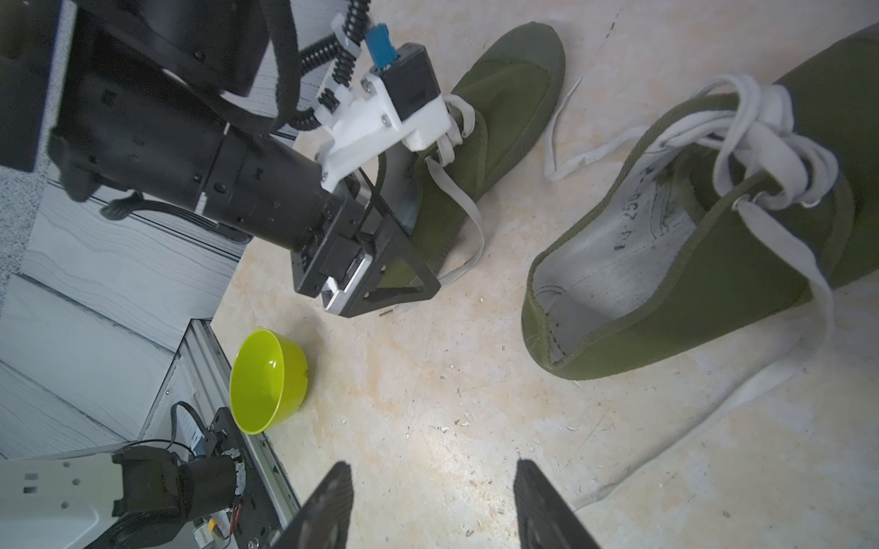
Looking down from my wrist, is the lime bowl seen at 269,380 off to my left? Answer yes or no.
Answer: Yes
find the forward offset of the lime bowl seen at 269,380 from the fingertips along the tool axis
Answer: 24.9 centimeters
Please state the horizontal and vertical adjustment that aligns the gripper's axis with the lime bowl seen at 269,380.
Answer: Left 22.1 centimeters, down 19.6 centimeters
